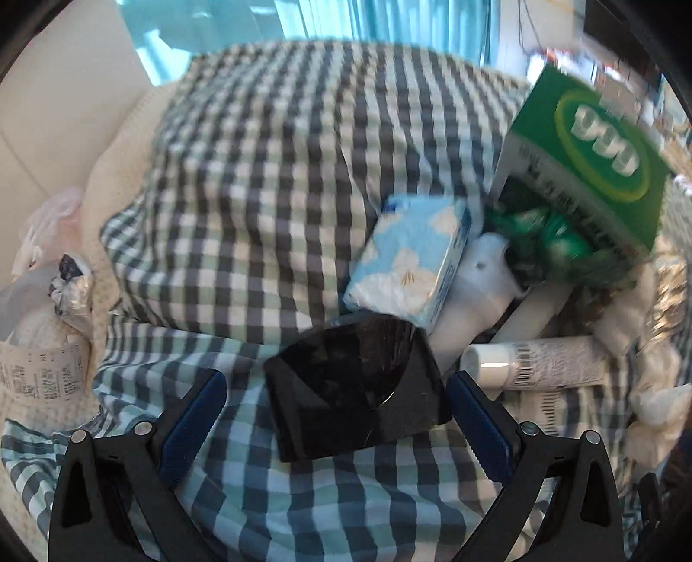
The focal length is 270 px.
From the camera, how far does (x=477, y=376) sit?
0.325 feet

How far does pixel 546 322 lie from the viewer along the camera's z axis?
116 mm

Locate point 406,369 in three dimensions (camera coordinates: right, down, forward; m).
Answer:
(0.029, 0.029, 0.101)

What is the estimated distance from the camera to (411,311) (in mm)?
121

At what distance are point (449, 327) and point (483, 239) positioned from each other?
0.052m

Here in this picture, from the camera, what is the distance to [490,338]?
0.128 m

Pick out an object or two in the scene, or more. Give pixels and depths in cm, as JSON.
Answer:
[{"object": "wedge-shaped case", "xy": [353, 389], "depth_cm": 9.9}]

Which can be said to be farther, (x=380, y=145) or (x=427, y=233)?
(x=380, y=145)

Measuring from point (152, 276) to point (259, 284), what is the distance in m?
0.072

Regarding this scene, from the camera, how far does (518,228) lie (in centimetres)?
10.0

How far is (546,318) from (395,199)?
4.47 inches

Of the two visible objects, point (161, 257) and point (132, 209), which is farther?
point (132, 209)

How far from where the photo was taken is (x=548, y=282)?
113mm

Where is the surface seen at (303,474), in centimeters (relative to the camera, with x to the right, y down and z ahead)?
(-1.4, 7.7, 9.7)

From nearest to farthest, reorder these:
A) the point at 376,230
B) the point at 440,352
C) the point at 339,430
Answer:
the point at 339,430, the point at 440,352, the point at 376,230

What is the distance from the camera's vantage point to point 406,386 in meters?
0.099

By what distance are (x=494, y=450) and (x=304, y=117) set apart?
20.6 cm

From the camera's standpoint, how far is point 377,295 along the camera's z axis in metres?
0.132
